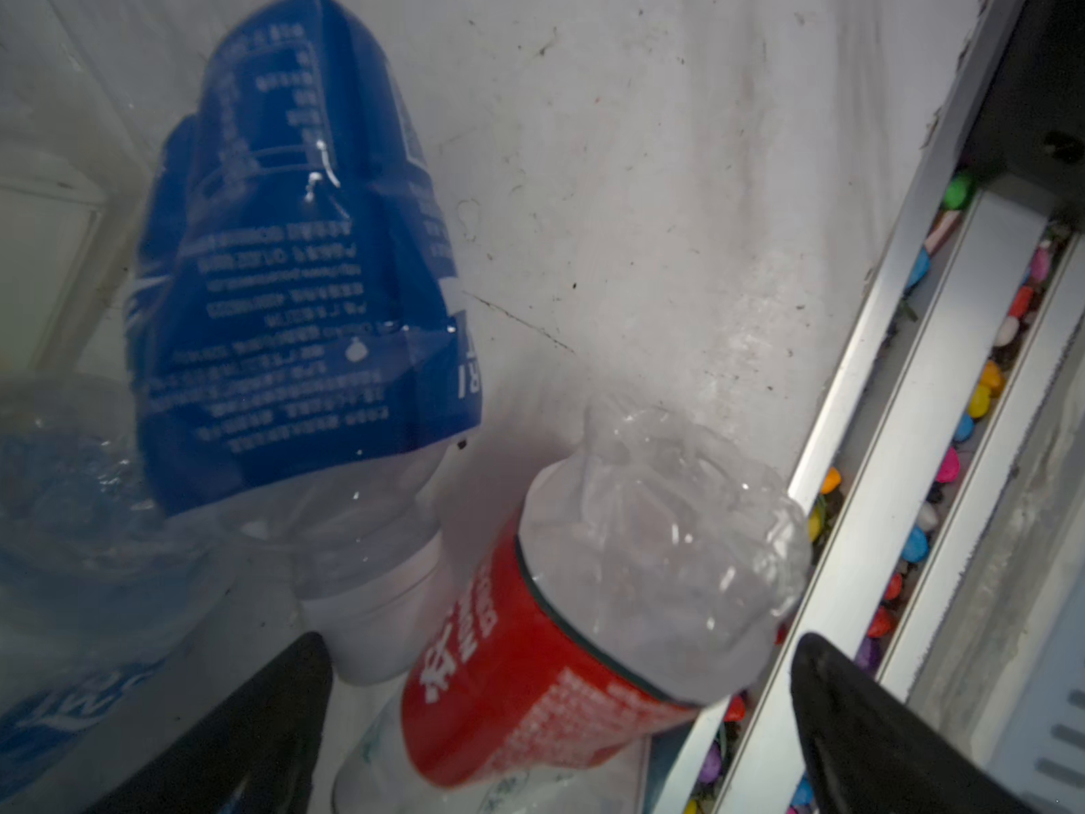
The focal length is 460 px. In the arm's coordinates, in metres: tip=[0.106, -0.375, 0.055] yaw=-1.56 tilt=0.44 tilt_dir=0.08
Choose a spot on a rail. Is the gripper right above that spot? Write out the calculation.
Rail: pixel (913, 458)
Where the gripper would land: (561, 665)
Error right in the image ≈ 0.102 m
Error up in the image ≈ 0.034 m
Image right, in the arm's axes = (cos(yaw), sin(yaw)) = (cos(-1.56), sin(-1.56)) = (0.011, -1.000)
Image up, in the arm's axes = (-sin(yaw), cos(yaw)) = (1.000, 0.011)
Move = error right × image right + error up × image up = 0.102 × (0.011, -1.000) + 0.034 × (1.000, 0.011) = (0.035, -0.102) m
Goal = tip + move = (0.106, -0.375) + (0.035, -0.102) = (0.141, -0.477) m
Distance to move = √(0.035² + (-0.102)²) = 0.108 m
Lined up (within 0.02 m)? 0.108 ≥ 0.02, so no
